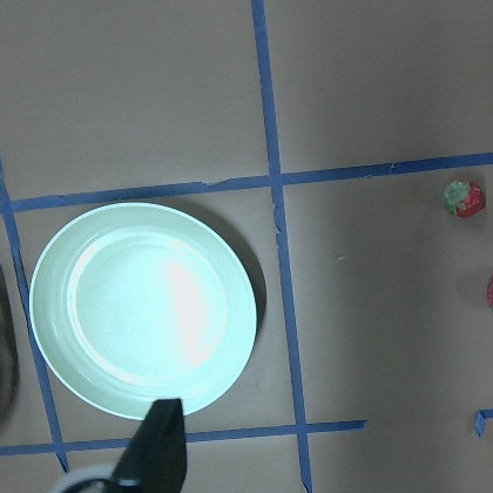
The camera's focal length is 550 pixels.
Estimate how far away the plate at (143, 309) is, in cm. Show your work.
True span ≈ 19.8 cm
Edge pixels: (29, 311), (256, 311)
Apparent span = 256 - 29 = 227 px
Depth = focal length · true span / apparent span = 550 · 19.8 / 227 = 48.0 cm
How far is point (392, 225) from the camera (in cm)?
47.7
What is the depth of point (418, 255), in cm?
48.3
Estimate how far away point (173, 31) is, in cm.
44.3
